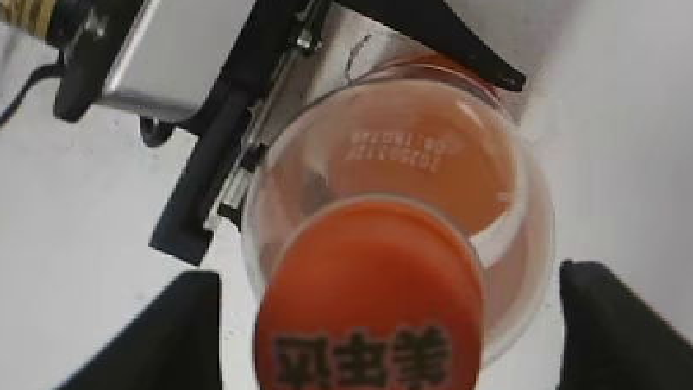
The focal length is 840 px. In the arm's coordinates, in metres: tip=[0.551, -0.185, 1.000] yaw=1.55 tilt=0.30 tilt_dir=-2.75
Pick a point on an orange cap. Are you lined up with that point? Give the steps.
Orange cap: at (366, 351)
Going straight down, the gripper lands at: (392, 334)
Gap right in the picture ≈ -0.001 m
Gap up in the picture ≈ 0.005 m, ignoring height (the point only appears below the landing spot because of the viewpoint)
Picture right, in the arm's axes = (cos(yaw), sin(yaw)) = (cos(1.55), sin(1.55)) = (0.021, 1.000)
Picture up, in the arm's axes = (-sin(yaw), cos(yaw)) = (-1.000, 0.021)
Move = gap right × picture right + gap up × picture up = -0.001 × (0.021, 1.000) + 0.005 × (-1.000, 0.021) = (-0.005, -0.001) m
New position = tip + move = (0.551, -0.185) + (-0.005, -0.001) = (0.546, -0.186) m
Distance to move = √((-0.005)² + (-0.001)²) = 0.005 m
Lined up (within 0.02 m)? 0.005 < 0.02, so yes
